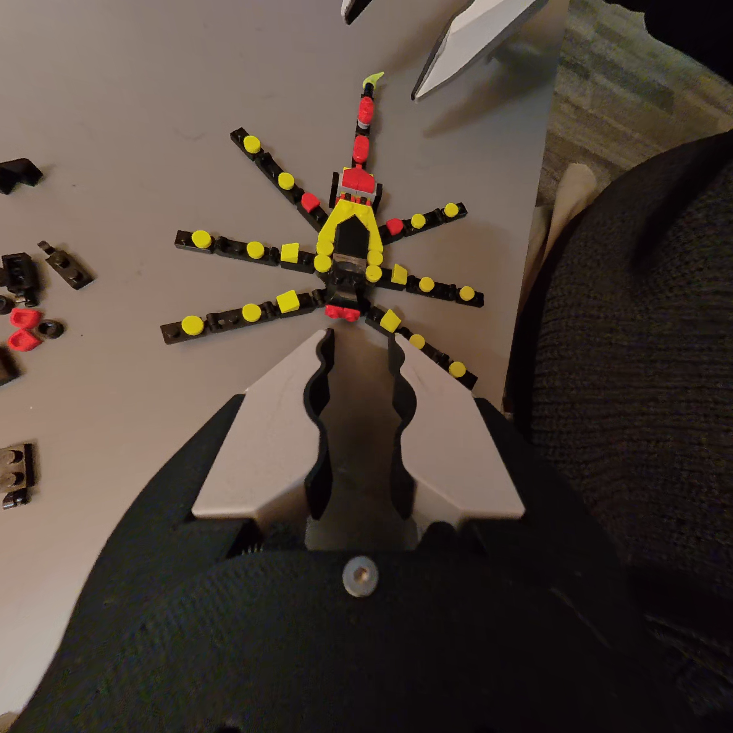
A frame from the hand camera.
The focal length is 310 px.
Query: depth from camera for the spot at pixel <330, 113>
A rough figure will do.
Result: roughly 19 centimetres
Query: depth from camera for the spot at pixel <88, 488>
A rough figure will do.
Result: roughly 12 centimetres
Query: depth from camera for the grey table at <119, 99>
A rough figure will do.
Result: roughly 16 centimetres
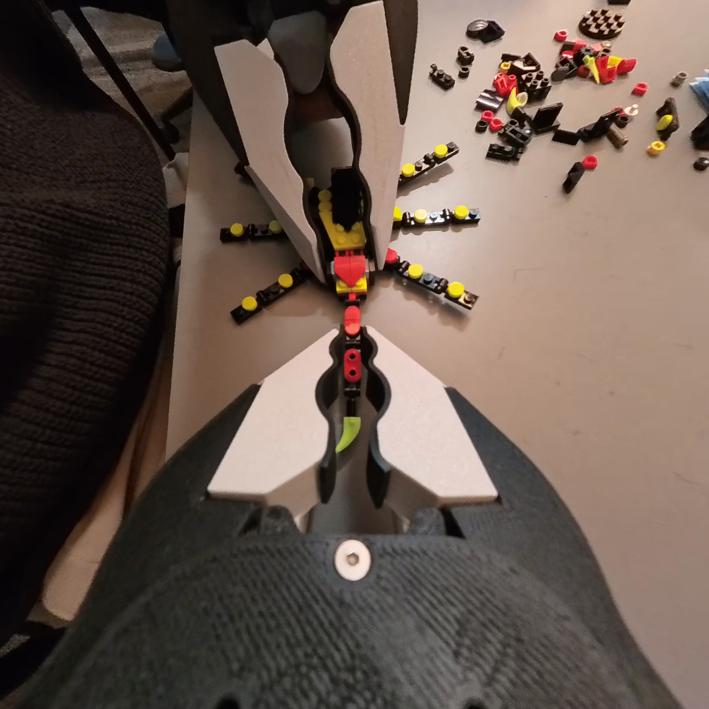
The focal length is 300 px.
Query: depth from camera for the spider-like lego model at <347, 245>
A rough figure will do.
Result: roughly 16 centimetres
Query: depth from camera for the spot at pixel <175, 190>
A rough figure will do.
Result: roughly 26 centimetres
Query: depth from camera for the counter at <575, 383>
A rough figure will do.
Result: roughly 15 centimetres
